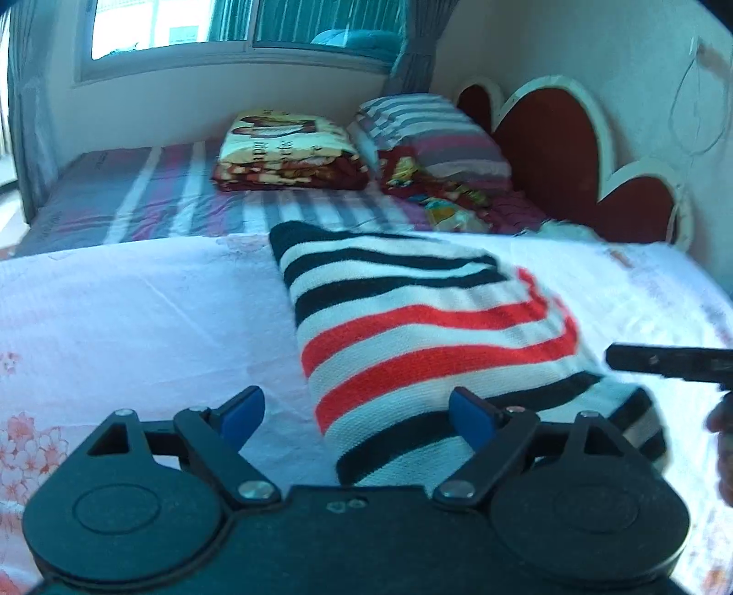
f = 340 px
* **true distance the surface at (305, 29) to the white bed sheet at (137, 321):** 178.7 cm
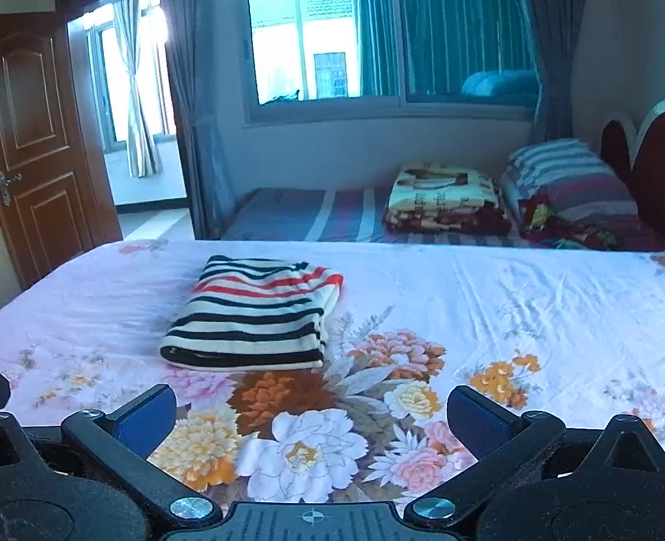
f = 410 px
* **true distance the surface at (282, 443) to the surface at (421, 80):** 212.1 cm
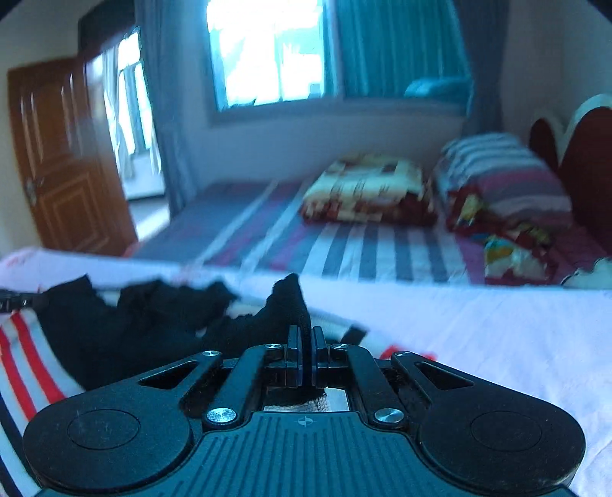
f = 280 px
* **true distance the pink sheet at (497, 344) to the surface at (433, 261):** 62.2 cm
